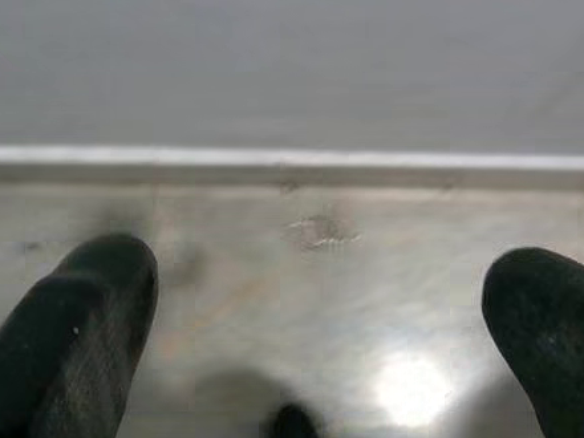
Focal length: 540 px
> Going by depth from the camera, is the spot at <209, 151> the nearer one relative to the spot at <558, 101>?
nope
> Going by depth from the camera, is the spot at <297, 80> the nearer one relative to the spot at <582, 315>?
nope
> Give me the depth of the spot at <473, 364>. Tell me briefly.
The spot at <473, 364> sits 65.1 centimetres from the camera.
> how far away is the spot at <309, 307> from the camera in this shot
Tell me briefly.
The camera is separated from the spot at <309, 307> by 66.6 centimetres.
